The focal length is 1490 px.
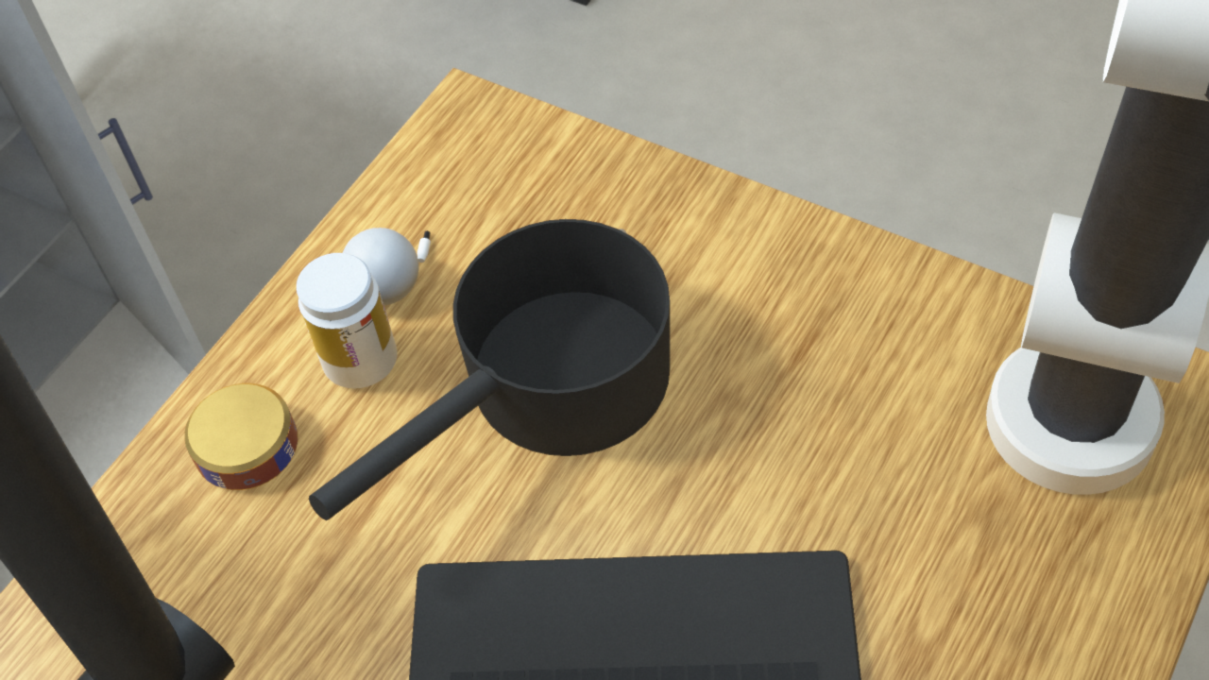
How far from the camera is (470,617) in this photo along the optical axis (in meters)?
1.10

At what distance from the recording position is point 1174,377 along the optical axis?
1.02 metres

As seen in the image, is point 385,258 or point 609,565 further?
point 385,258

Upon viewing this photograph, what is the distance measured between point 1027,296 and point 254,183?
159.4cm

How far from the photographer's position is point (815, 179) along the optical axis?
2.44 metres

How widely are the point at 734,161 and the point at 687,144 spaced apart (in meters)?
0.09

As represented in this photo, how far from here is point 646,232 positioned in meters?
1.32

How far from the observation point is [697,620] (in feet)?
3.57

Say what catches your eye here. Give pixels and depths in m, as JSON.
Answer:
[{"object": "can", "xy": [241, 436], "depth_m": 1.181}, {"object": "plug", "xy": [424, 246], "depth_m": 1.316}]

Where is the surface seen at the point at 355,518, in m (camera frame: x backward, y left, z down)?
(-1.171, 0.195, 0.141)

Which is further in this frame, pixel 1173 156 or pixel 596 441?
pixel 596 441

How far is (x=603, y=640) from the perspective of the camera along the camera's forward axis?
1085 mm

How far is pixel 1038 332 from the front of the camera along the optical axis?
3.359ft

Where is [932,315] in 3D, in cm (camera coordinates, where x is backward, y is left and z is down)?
(-124.9, -27.5, -2.0)

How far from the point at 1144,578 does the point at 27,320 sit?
1837 mm

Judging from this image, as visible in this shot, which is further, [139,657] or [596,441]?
[596,441]

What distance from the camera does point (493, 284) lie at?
4.041 ft

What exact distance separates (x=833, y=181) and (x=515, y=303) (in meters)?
1.27
